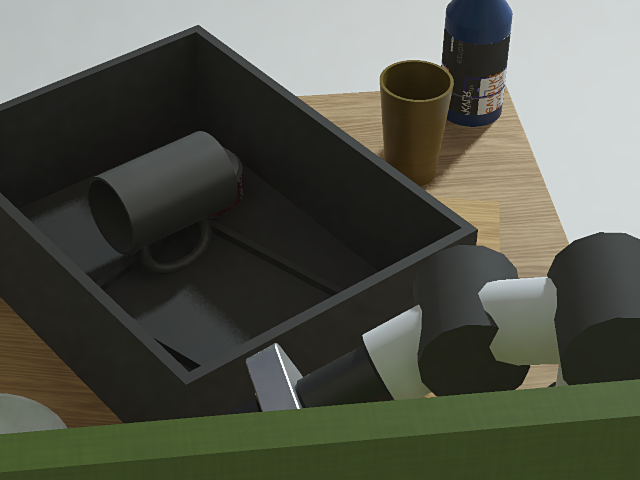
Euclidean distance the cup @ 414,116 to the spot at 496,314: 48 centimetres
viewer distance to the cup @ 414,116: 154 centimetres
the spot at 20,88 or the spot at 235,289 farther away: the spot at 20,88
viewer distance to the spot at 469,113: 168 centimetres
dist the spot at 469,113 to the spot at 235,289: 35 centimetres
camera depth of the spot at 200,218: 148 centimetres
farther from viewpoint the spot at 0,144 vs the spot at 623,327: the spot at 0,144
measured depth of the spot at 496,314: 109 centimetres
